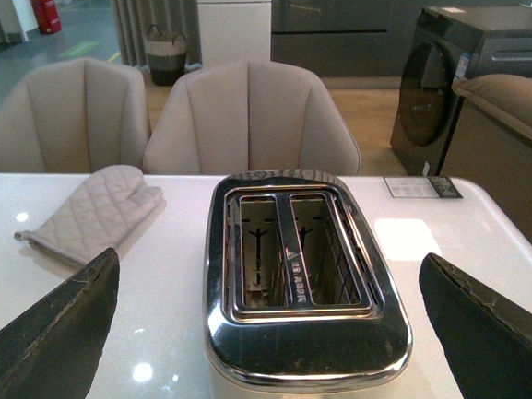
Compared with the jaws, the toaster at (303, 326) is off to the right.
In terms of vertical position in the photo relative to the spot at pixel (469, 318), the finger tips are further up.
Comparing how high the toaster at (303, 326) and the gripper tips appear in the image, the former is lower.
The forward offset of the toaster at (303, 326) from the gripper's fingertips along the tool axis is 0.094 m.
